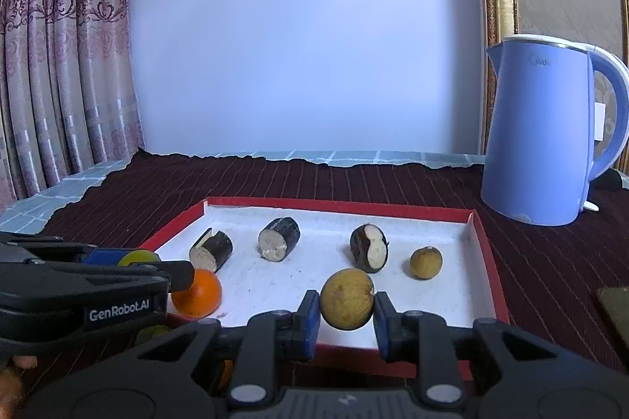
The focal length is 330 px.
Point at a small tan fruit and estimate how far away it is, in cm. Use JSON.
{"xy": [426, 263], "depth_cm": 27.2}
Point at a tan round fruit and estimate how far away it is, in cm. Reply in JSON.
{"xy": [348, 298], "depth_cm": 12.7}
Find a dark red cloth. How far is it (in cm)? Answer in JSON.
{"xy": [559, 255], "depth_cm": 29.9}
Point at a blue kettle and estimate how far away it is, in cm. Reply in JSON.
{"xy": [546, 130], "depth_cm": 33.2}
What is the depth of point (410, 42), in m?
0.745
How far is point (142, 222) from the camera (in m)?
0.407
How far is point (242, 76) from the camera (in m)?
0.909
